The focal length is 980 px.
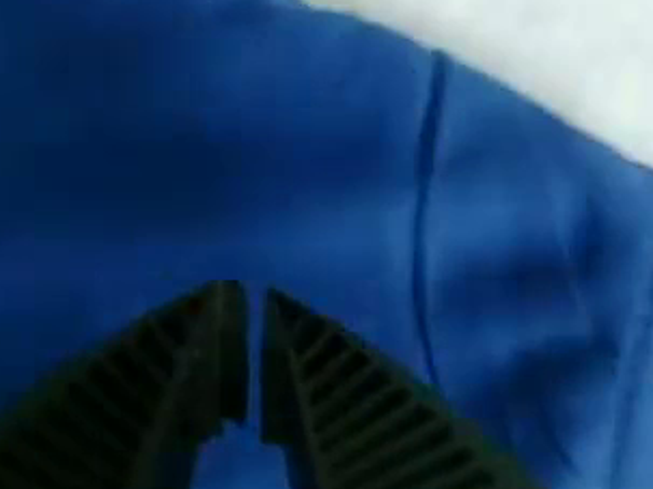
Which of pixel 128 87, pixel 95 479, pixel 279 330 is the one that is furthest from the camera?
pixel 128 87

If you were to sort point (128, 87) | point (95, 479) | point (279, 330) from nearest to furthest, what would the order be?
point (95, 479), point (279, 330), point (128, 87)

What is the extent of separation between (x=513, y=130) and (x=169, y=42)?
6.0 centimetres

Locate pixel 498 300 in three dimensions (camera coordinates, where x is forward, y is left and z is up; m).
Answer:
(0.171, -0.029, -0.009)

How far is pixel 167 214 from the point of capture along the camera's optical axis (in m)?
0.159

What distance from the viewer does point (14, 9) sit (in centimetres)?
15.2

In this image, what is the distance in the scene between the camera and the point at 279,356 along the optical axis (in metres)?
0.121

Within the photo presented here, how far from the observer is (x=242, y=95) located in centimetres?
15.9

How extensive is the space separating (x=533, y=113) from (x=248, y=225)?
53mm

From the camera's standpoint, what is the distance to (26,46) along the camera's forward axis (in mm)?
153

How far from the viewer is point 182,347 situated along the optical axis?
120 millimetres

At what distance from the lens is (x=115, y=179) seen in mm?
158

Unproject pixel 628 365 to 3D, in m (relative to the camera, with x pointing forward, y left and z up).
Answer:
(0.173, -0.051, -0.020)

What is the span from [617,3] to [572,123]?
0.023 m

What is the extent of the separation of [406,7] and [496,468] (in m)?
0.091

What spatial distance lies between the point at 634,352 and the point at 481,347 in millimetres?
26

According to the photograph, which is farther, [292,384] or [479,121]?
[479,121]

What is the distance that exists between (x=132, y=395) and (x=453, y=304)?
7.4 centimetres

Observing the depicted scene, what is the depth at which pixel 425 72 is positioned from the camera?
16.5 cm

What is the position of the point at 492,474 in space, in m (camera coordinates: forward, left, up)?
(0.098, -0.016, -0.022)

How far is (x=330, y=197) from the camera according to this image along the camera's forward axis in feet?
0.534

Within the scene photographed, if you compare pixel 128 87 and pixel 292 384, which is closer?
pixel 292 384

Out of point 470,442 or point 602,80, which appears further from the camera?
point 602,80
